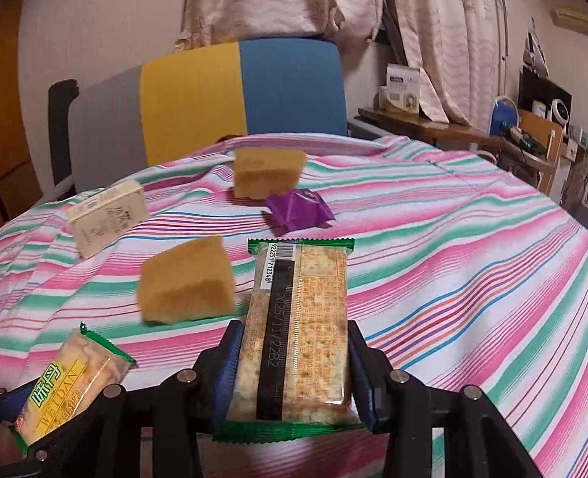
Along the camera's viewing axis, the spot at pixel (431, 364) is 0.122 m out.
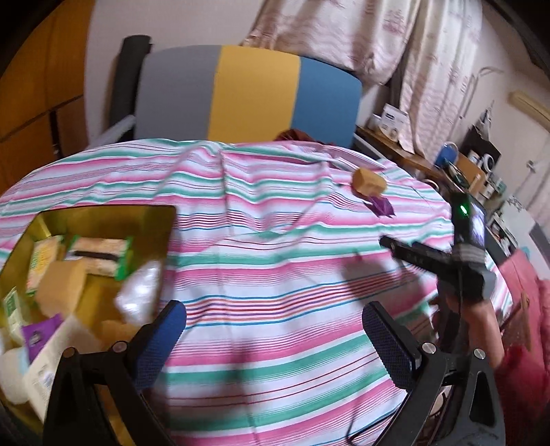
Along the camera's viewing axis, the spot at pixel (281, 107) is 0.839 m out.
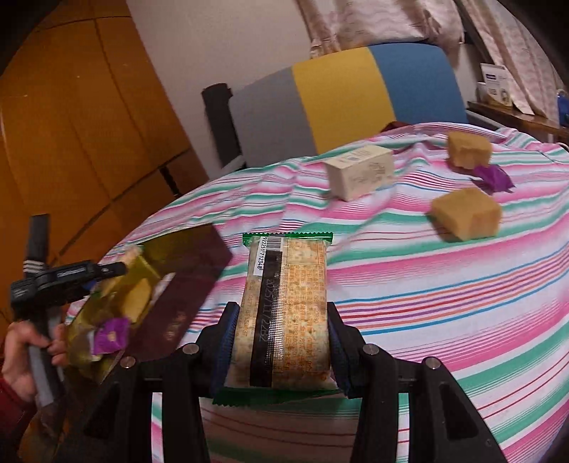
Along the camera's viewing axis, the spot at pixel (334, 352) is 0.085 m out.
